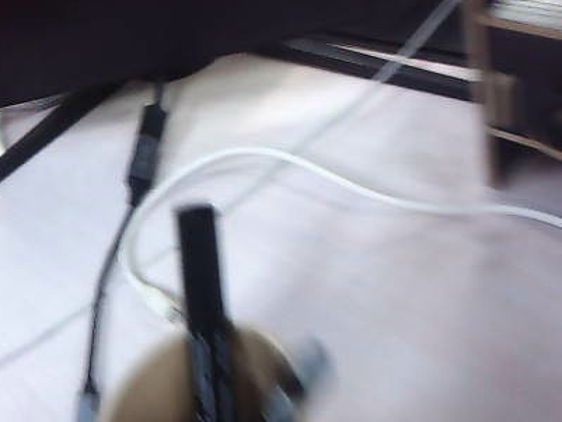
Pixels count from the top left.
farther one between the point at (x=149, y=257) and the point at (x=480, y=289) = point at (x=149, y=257)
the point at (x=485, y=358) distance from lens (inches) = 11.7
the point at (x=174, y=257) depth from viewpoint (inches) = 15.9
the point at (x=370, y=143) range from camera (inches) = 16.6
